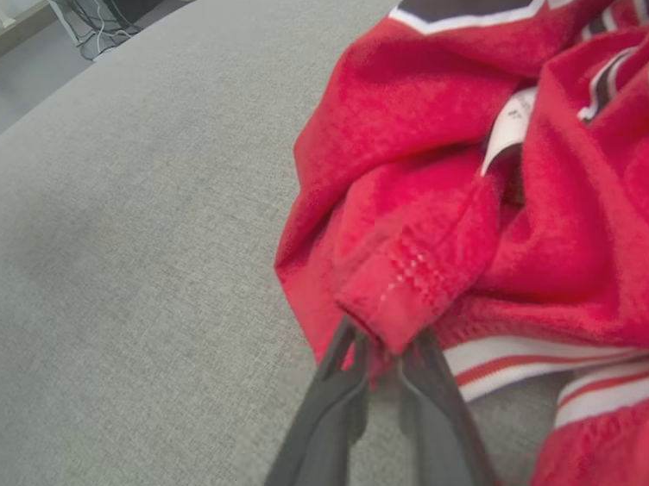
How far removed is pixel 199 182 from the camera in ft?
0.795

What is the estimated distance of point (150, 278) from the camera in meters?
0.212

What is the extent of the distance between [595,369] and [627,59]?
6.9 centimetres

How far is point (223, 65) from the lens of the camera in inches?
13.39

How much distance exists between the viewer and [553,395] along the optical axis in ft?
0.351

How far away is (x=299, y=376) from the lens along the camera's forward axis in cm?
14.7

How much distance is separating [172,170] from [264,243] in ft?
0.332

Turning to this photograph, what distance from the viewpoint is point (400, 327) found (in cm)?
8.1

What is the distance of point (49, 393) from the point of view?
0.201 m

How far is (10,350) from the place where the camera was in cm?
23.2

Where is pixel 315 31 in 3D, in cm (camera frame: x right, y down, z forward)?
(-0.6, -15.6, 32.8)

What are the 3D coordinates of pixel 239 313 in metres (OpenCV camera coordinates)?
(-0.034, 0.029, 0.176)

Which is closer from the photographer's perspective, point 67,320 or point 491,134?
point 491,134

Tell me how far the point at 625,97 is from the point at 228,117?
0.234 m

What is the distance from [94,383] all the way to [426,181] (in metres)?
0.166

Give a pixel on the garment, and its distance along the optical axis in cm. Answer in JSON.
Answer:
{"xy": [598, 214], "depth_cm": 8.2}

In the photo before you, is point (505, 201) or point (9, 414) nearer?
point (505, 201)

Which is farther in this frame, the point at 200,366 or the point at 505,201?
the point at 200,366
